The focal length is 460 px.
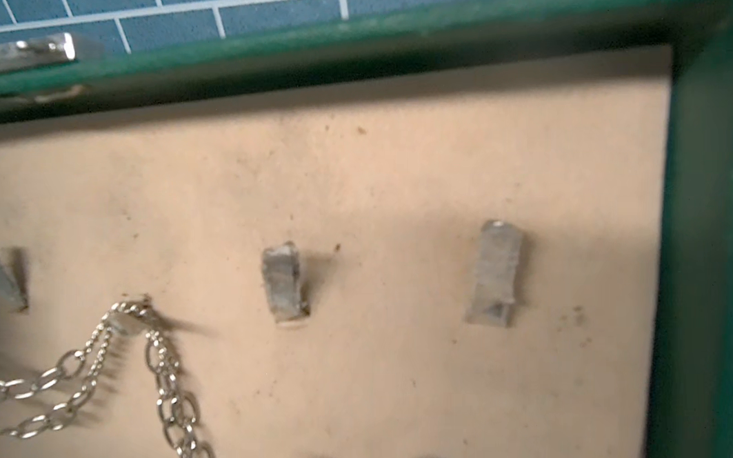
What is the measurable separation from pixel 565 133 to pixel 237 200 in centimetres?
6.5

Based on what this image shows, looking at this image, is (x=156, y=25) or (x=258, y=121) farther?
(x=156, y=25)

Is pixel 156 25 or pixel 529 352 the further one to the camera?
pixel 156 25

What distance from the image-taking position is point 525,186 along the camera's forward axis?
85 millimetres

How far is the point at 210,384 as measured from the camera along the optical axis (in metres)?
0.112

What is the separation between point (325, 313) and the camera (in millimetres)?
100

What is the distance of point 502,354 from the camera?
0.092 metres

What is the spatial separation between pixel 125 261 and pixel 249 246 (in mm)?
35

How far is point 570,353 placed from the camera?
89mm

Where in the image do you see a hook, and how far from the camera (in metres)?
(134, 312), 0.110 metres

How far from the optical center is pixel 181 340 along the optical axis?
112 millimetres

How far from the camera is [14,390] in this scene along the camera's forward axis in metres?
0.129

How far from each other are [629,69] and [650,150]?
1.3 centimetres

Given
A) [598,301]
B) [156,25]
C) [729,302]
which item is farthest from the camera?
[156,25]

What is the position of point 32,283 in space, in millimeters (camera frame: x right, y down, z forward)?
(-91, 14, 120)

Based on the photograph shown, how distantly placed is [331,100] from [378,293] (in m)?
0.037

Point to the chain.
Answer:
[189, 444]

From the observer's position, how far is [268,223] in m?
0.100

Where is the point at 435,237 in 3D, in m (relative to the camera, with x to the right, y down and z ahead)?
(0.013, 0.002, 0.091)
